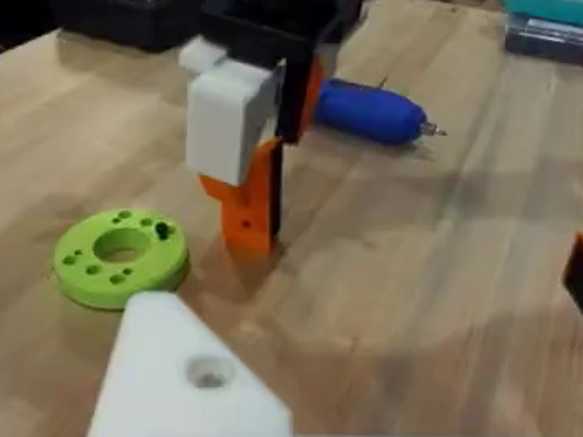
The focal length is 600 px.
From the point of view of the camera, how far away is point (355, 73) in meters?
0.703

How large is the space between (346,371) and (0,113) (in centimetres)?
44.3

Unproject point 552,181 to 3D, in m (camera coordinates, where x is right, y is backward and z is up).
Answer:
(0.230, -0.534, 0.033)

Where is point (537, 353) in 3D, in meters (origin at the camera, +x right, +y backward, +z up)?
(0.152, -0.373, -0.084)

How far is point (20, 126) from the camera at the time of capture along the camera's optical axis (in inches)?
22.60

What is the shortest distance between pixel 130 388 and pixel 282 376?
23.5cm

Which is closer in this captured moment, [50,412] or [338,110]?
[50,412]

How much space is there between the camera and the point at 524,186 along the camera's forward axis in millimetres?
524

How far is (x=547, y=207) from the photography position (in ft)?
1.641

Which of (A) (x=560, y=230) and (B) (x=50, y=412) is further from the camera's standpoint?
(A) (x=560, y=230)

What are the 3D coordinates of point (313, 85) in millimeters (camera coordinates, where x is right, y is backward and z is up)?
(14, -372, 82)

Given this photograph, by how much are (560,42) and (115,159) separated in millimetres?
551

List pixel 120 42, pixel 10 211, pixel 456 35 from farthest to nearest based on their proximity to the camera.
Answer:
pixel 456 35, pixel 120 42, pixel 10 211

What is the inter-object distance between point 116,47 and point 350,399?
562mm

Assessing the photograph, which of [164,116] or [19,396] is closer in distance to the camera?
[19,396]

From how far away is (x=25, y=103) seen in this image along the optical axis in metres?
0.612

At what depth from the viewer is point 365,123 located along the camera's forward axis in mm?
561

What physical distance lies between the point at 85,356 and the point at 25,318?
5.4 cm

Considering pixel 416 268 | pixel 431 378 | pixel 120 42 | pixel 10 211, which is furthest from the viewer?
pixel 120 42

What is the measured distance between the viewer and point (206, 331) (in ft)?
0.469

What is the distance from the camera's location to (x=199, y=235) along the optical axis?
1.482 ft

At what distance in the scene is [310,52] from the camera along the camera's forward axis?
0.304m

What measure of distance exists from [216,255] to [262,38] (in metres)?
0.177
